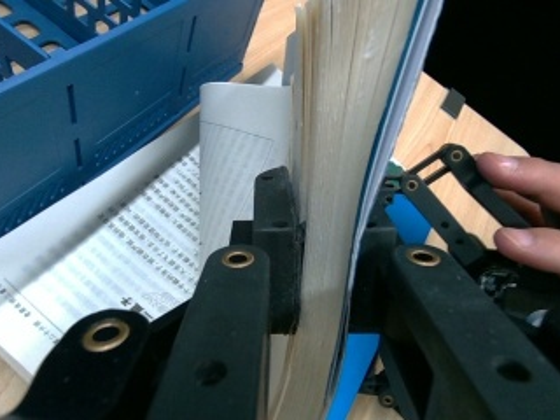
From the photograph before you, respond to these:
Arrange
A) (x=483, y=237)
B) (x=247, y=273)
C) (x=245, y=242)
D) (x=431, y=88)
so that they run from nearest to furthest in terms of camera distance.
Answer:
(x=247, y=273) < (x=245, y=242) < (x=483, y=237) < (x=431, y=88)

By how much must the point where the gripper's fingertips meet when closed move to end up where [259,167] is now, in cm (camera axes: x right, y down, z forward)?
(-1.3, -1.4, 5.5)

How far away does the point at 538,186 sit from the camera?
171 millimetres

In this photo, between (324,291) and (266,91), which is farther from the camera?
(266,91)

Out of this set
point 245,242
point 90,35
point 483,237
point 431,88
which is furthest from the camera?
point 431,88

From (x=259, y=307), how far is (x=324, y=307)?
0.027 m

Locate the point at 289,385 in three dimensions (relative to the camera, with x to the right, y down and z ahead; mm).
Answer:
(2, 43, 92)

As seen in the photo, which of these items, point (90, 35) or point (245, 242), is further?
point (90, 35)

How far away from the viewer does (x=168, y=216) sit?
0.215m

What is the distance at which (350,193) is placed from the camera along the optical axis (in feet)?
0.256

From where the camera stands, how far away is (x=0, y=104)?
0.130 metres

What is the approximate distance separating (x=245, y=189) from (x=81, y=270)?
3.60 inches

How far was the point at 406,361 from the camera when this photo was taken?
7.4cm

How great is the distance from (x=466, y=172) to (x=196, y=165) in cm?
15.3

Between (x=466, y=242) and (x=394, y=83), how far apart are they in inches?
5.15

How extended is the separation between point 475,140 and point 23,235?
1.338ft

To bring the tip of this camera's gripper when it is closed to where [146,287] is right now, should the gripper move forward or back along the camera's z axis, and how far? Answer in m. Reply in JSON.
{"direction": "forward", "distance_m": 0.084}

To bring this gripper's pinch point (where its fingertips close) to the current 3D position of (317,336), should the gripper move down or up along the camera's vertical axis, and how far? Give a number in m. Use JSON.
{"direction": "down", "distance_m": 0.034}

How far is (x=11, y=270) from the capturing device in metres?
0.172

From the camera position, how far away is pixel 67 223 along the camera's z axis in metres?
0.192

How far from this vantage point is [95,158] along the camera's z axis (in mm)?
211

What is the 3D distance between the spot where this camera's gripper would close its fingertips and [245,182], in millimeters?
64

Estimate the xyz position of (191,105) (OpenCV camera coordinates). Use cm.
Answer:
(-6.5, -7.6, 27.8)

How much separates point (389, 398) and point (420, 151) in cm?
23.0

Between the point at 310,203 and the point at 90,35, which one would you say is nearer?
the point at 310,203

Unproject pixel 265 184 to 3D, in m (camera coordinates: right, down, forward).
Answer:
(-0.004, -0.007, 0.109)

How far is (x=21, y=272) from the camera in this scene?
0.174 metres
